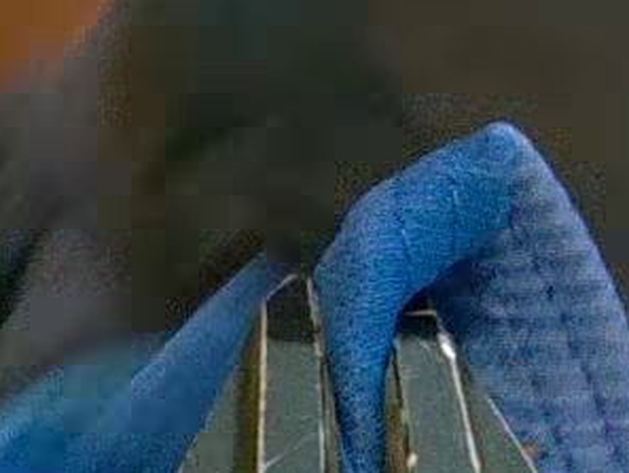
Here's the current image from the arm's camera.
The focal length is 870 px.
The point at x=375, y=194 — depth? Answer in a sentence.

The point at x=375, y=194 has a depth from the camera of 10.4 cm.

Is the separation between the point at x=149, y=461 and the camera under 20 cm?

yep

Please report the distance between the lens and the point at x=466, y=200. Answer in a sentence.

From the lens, the point at x=466, y=200 is about 10.3 cm away.

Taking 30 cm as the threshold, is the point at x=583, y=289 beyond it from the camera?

nope

